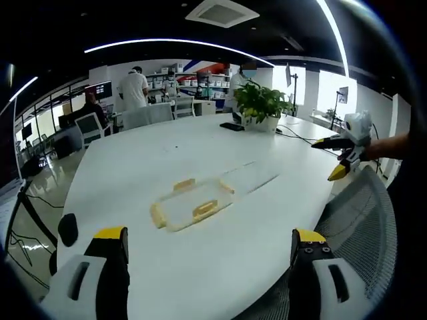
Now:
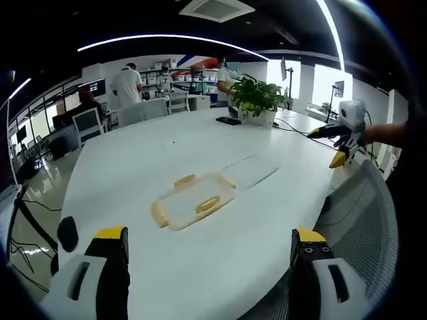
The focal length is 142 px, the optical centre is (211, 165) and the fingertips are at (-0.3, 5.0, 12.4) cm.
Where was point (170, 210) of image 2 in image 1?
[168, 212]
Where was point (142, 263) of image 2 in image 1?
[141, 262]
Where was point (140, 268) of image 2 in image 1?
[139, 267]
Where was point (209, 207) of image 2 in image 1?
[206, 210]
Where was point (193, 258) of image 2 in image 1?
[189, 259]
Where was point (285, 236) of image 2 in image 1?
[283, 241]
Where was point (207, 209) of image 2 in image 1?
[204, 212]
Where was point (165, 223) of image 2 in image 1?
[162, 224]
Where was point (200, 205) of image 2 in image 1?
[197, 208]
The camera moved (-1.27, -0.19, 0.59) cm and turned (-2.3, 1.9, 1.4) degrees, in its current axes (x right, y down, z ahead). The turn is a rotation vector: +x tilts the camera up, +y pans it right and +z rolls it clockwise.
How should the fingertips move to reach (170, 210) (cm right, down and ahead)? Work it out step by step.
Same point in image 1: (168, 212)
Lens distortion: small
With the camera's turn undone = (168, 212) rotated by (2.3, -1.9, -1.4) degrees = (164, 207)
Parallax in x = 164 − 170 = -6 px, too small to triangulate
Estimated depth ≈ 29.0 cm
Right of the camera ≈ -8.9 cm
Down from the camera ≈ 10.0 cm
Offset = (right, down, depth) − fingertips = (-8.9, 10.0, 29.0) − (-0.3, 5.0, 12.4) = (-8.6, 5.0, 16.6) cm
Would closing now pinch that exact spot? no
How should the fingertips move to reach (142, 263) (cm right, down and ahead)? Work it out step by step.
Same point in image 1: (141, 262)
Lens distortion: too large to triangulate
Estimated depth ≈ 18.0 cm
Right of the camera ≈ -12.0 cm
Down from the camera ≈ 17.0 cm
Offset = (right, down, depth) − fingertips = (-12.0, 17.0, 18.0) − (-0.3, 5.0, 12.4) = (-11.7, 12.0, 5.6) cm
Would closing now pinch that exact spot? no
